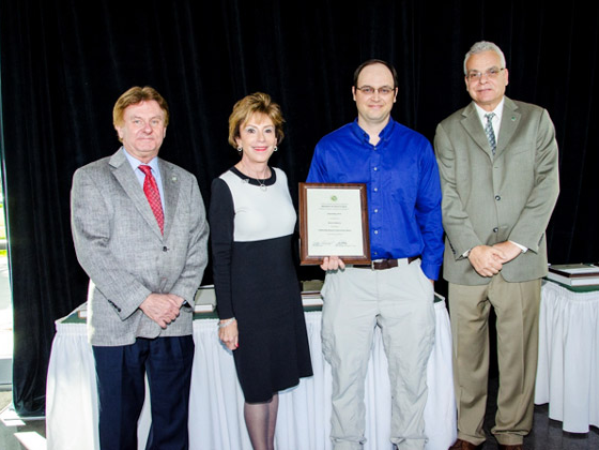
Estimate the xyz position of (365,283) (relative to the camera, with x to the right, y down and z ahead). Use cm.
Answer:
(29, 26, 206)

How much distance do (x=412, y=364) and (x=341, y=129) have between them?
111 centimetres

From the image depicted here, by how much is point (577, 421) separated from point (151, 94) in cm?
280

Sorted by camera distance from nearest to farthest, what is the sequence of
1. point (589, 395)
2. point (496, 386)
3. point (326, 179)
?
1. point (326, 179)
2. point (589, 395)
3. point (496, 386)

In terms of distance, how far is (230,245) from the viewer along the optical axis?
1.88 m

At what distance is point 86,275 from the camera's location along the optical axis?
3.06 meters

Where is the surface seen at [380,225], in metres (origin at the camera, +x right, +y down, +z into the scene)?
(0.36, 0.00, 2.06)

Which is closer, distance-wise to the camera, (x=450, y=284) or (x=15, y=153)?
(x=450, y=284)

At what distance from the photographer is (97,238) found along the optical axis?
5.97ft

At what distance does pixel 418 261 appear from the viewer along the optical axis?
2.14m

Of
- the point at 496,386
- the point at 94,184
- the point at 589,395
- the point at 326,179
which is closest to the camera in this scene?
the point at 94,184

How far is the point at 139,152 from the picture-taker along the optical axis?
1.90m

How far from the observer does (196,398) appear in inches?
92.4

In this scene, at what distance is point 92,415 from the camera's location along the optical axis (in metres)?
2.30

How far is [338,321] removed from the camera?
2.07 meters

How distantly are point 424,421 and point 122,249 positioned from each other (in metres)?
1.56

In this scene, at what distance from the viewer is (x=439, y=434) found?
2.36m

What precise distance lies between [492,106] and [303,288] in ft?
4.64

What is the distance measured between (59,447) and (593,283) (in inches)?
119

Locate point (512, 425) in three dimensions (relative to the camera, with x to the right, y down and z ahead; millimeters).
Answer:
(1073, 1008, 2337)

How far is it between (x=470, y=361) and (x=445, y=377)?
0.15m

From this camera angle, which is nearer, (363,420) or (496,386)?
(363,420)

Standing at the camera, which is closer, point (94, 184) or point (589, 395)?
point (94, 184)
